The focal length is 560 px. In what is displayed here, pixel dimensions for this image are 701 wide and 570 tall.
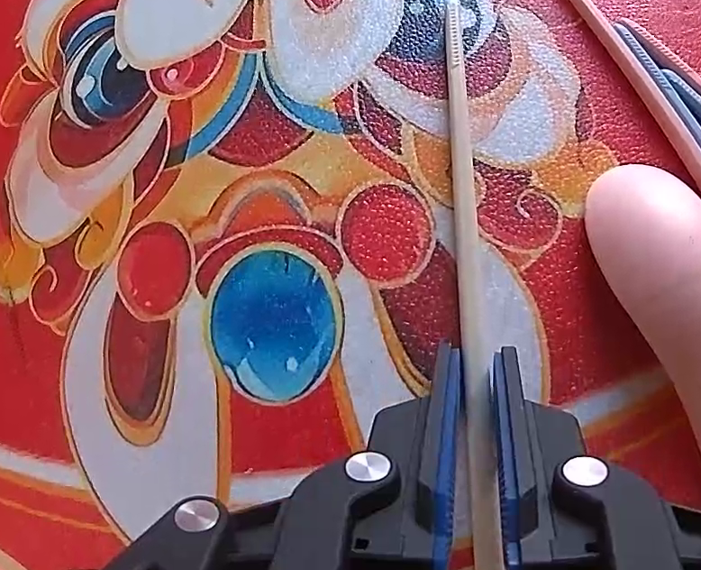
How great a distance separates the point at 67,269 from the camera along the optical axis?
0.495 feet

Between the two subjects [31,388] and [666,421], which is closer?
[666,421]

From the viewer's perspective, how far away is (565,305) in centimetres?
13.1

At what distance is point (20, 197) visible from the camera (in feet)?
0.526

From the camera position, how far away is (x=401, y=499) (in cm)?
8.1

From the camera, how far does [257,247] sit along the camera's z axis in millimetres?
145

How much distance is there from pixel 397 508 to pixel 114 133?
0.461ft

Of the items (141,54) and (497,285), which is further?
(141,54)

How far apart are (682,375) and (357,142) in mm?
105

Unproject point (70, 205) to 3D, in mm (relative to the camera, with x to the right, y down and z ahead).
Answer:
(-88, -22, 157)

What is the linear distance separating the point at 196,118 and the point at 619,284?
0.418ft

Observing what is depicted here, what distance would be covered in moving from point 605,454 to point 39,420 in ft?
0.502

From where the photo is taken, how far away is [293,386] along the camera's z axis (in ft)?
0.442

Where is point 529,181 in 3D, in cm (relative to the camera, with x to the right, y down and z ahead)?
(4.7, -2.7, 14.1)

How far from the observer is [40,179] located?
16.1cm

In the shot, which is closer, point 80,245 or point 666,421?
point 666,421

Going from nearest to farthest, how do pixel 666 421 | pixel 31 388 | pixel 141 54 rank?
pixel 666 421 → pixel 31 388 → pixel 141 54

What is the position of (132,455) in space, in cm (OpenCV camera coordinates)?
(-5.9, 4.5, 13.5)

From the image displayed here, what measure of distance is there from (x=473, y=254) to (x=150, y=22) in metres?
0.137

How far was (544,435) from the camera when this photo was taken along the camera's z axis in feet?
0.295

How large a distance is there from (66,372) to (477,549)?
11.8 cm

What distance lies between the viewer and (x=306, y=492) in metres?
0.079

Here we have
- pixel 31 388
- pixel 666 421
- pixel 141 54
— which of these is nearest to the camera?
pixel 666 421
